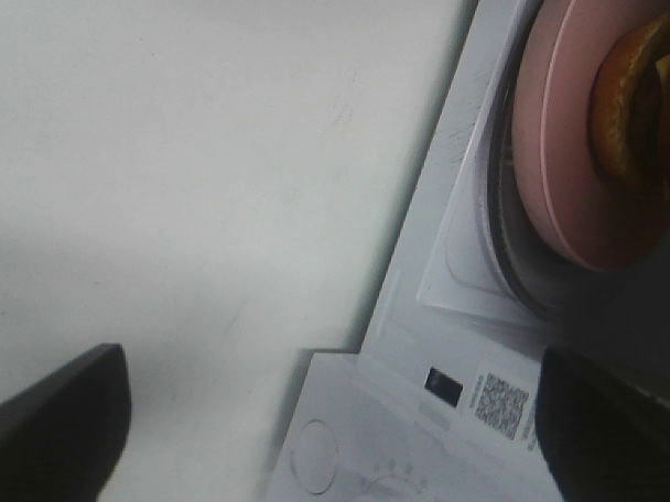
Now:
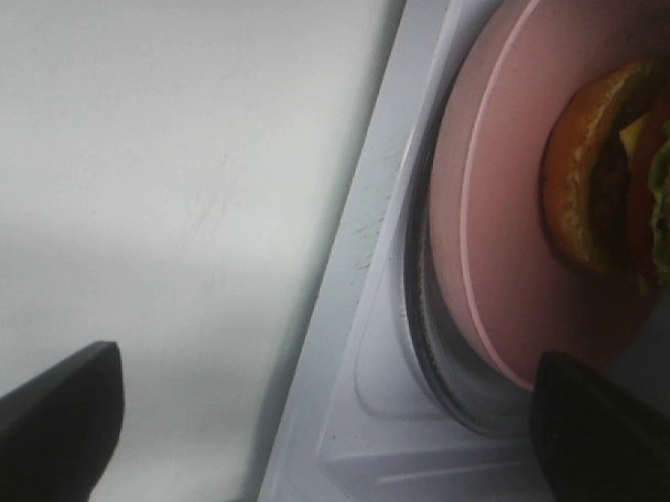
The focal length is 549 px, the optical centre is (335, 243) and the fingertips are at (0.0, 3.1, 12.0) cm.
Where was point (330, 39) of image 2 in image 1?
out of view
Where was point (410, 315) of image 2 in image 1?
[490, 207]
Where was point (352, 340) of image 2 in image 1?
[445, 220]
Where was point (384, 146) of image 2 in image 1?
[474, 70]
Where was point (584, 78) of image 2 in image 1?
[626, 27]
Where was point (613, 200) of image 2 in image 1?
[648, 118]
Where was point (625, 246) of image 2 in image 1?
[654, 158]
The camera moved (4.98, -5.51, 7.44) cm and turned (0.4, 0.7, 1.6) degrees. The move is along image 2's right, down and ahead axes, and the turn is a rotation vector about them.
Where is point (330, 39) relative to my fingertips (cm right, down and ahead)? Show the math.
Match in image 1: out of view, so can't triangulate
Depth ≈ 24.6 cm
Right of the camera = (x - centre x) × depth / focal length = (330 - 335) × 24.6 / 549 = -0.2 cm
Down from the camera = (y - centre y) × depth / focal length = (39 - 243) × 24.6 / 549 = -9.1 cm
Offset = (right, down, depth) - fingertips = (-0.2, -9.1, 24.6) - (0.0, 3.1, 12.0) = (-0.2, -12.2, 12.6) cm
Between the fingers? no
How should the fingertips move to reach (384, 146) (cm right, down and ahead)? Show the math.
Match in image 1: (474, 70)
Lens distortion: small
Corrected for the turn = (474, 70) rotated by (-0.4, -0.7, -1.6) degrees = (462, 71)
Disparity in x = 462 - 384 = 78 px
Pixels from centre = 462 - 335 = 127 px
Depth = (focal length × move right - pixels from centre × move ahead) / disparity = (549 × 4.98 - 127 × 7.44) / 78 = (2734.02 - 944.88) / 78 = 1789.14 / 78 = 22.9 cm
Right of the camera = (x - centre x) × depth / focal length = (384 - 335) × 22.9 / 549 = 2.0 cm
Down from the camera = (y - centre y) × depth / focal length = (146 - 243) × 22.9 / 549 = -4.0 cm
Offset = (right, down, depth) - fingertips = (2.0, -4.0, 22.9) - (0.0, 3.1, 12.0) = (2.0, -7.1, 10.9) cm
Between the fingers? no
